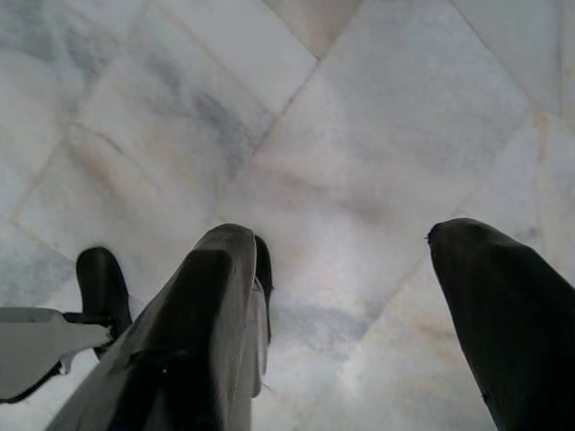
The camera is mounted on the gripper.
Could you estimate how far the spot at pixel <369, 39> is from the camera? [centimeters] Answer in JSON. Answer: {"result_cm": 60.7}
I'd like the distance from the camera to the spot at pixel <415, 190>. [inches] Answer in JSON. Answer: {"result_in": 24.6}
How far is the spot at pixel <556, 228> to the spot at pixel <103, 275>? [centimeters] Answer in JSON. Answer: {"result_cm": 75.4}
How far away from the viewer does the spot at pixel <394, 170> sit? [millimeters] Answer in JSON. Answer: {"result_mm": 623}
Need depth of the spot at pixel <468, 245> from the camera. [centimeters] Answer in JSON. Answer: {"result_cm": 8.4}
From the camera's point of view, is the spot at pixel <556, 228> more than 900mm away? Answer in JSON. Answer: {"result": false}
